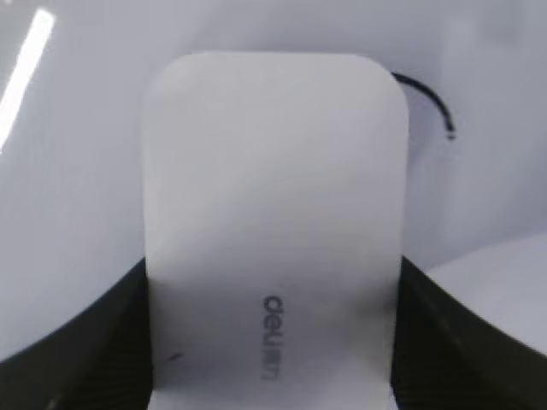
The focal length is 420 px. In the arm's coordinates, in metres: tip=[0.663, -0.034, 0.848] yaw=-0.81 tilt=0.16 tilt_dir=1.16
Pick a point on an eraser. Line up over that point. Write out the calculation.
Eraser: at (274, 188)
Going straight down, the gripper lands at: (271, 277)
Gap right in the image ≈ 0.001 m
Gap up in the image ≈ 0.033 m
Image right, in the arm's axes = (cos(yaw), sin(yaw)) = (cos(-0.81), sin(-0.81)) = (0.689, -0.724)
Image up, in the arm's axes = (-sin(yaw), cos(yaw)) = (0.724, 0.689)
Move = gap right · image right + gap up · image up = 0.001 · (0.689, -0.724) + 0.033 · (0.724, 0.689) = (0.025, 0.022) m
Goal = tip + move = (0.663, -0.034) + (0.025, 0.022) = (0.688, -0.012) m
Length of the move = √(0.025² + 0.022²) = 0.033 m
Lined up before the move (within 0.02 m)? 0.033 ≥ 0.02, so no
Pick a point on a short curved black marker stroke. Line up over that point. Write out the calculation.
Short curved black marker stroke: at (435, 98)
Going straight down, the gripper lands at: (271, 277)
Gap right in the image ≈ 0.050 m
Gap up in the image ≈ 0.049 m
Image right, in the arm's axes = (cos(yaw), sin(yaw)) = (cos(-0.81), sin(-0.81)) = (0.689, -0.724)
Image up, in the arm's axes = (-sin(yaw), cos(yaw)) = (0.724, 0.689)
Move = gap right · image right + gap up · image up = 0.050 · (0.689, -0.724) + 0.049 · (0.724, 0.689) = (0.070, -0.002) m
Goal = tip + move = (0.663, -0.034) + (0.070, -0.002) = (0.733, -0.036) m
Length of the move = √(0.070² + (-0.002)²) = 0.070 m
Lined up before the move (within 0.02 m)? 0.070 ≥ 0.02, so no
